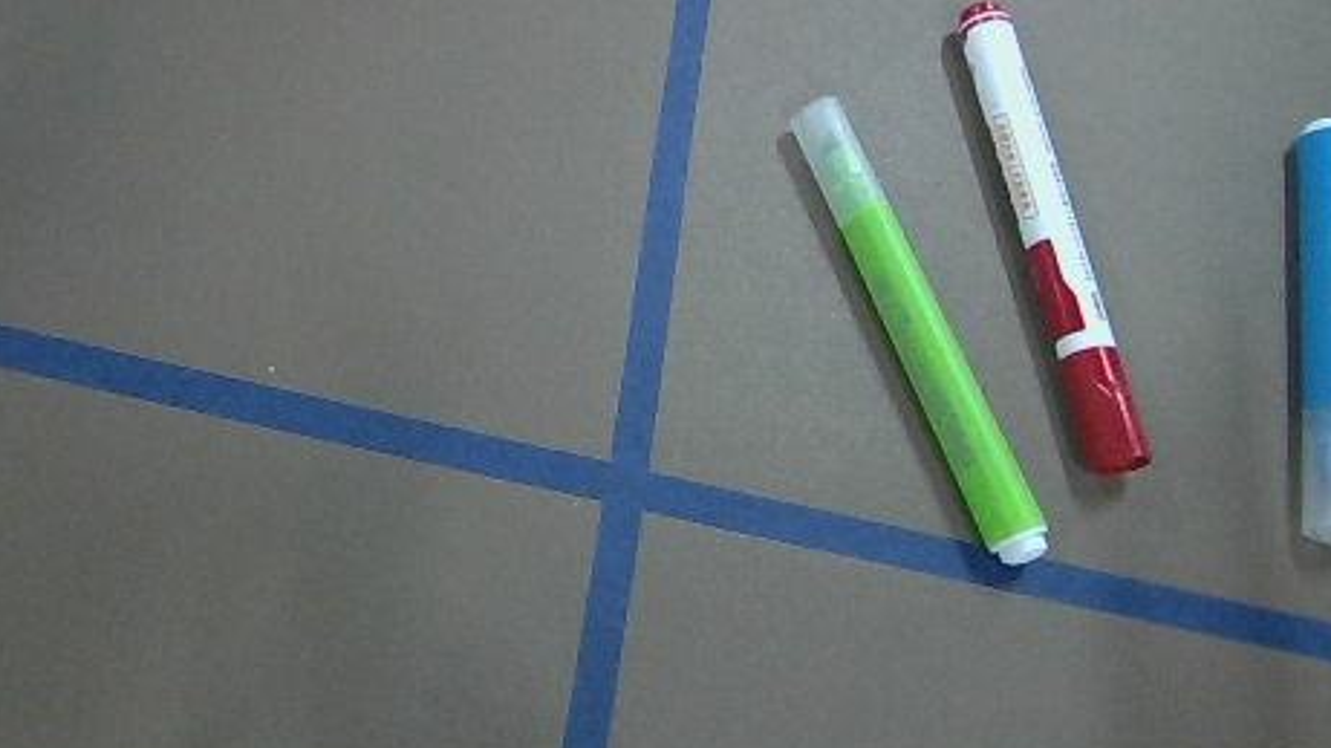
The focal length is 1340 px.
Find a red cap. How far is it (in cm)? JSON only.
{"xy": [1113, 440], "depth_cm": 34.4}
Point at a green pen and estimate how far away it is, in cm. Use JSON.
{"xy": [977, 454], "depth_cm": 33.6}
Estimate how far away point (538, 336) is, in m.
0.339
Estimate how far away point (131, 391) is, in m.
0.315
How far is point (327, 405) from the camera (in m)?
0.321
